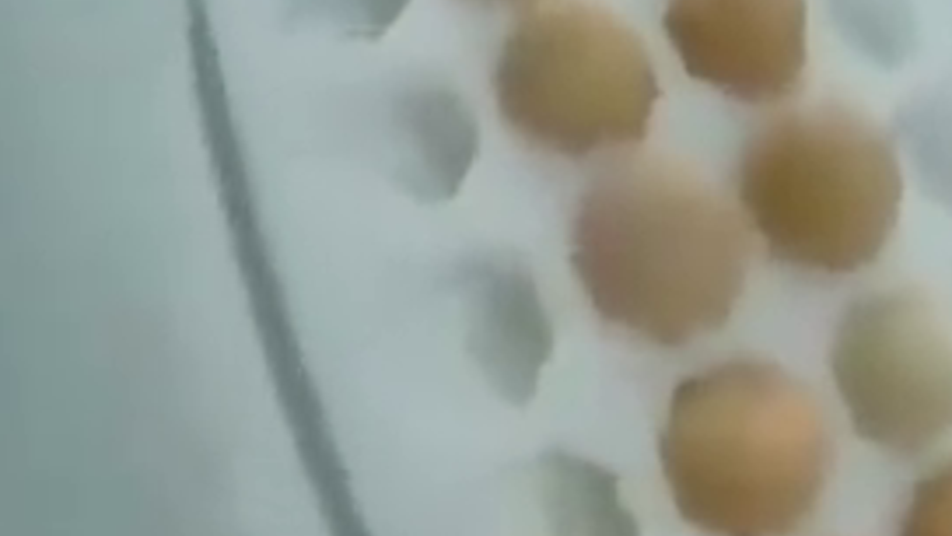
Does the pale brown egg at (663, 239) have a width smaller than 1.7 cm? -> no
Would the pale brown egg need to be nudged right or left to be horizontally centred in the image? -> left
